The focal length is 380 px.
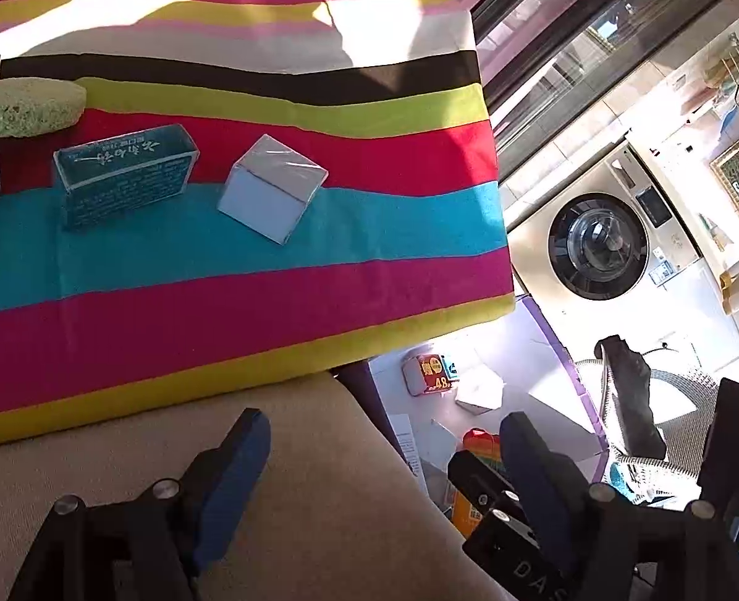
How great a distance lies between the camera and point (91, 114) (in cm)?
16.5

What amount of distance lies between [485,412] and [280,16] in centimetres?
53.3

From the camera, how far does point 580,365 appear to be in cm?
109.3

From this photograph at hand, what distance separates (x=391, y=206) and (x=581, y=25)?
1.012 metres

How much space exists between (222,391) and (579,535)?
14.0 centimetres

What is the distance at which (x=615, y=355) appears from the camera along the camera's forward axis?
0.951m

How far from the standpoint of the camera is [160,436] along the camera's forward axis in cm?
12.2

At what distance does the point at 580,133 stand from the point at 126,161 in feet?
5.287

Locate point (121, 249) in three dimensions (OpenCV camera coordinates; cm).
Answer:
(-11.3, -2.4, 14.6)

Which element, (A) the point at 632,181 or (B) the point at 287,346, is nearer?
(B) the point at 287,346

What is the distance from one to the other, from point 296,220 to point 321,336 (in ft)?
0.198

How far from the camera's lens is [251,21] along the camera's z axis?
0.999ft

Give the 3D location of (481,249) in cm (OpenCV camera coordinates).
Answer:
(10.2, -4.7, 33.5)

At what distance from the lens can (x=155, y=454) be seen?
0.381ft

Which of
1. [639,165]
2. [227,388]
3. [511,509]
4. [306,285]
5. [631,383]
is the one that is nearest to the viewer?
[511,509]

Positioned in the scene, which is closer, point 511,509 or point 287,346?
point 511,509

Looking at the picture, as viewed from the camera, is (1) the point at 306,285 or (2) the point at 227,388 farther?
(1) the point at 306,285

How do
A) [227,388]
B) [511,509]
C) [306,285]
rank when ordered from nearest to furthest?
1. [511,509]
2. [227,388]
3. [306,285]

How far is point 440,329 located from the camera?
25.8cm

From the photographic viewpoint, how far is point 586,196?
4.687ft

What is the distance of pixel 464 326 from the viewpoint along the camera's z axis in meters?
0.281

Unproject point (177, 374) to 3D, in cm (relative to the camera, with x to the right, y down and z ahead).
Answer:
(-7.7, 2.9, 13.7)

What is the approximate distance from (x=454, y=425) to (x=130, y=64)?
1.569 ft
